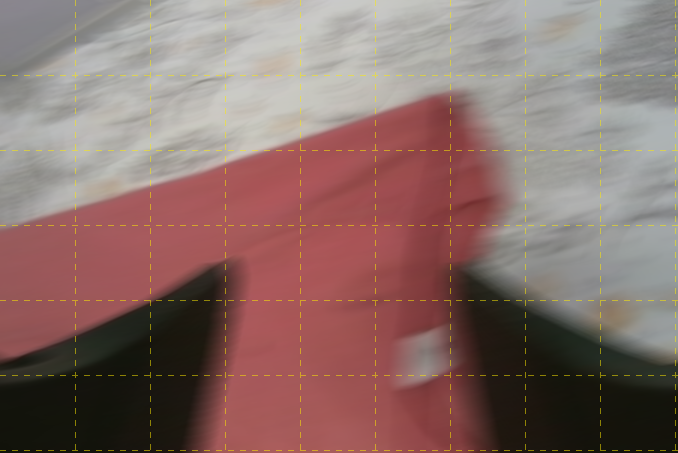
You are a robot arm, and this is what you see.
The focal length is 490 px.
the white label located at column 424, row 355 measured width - 2.4 cm
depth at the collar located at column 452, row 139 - 30.3 cm
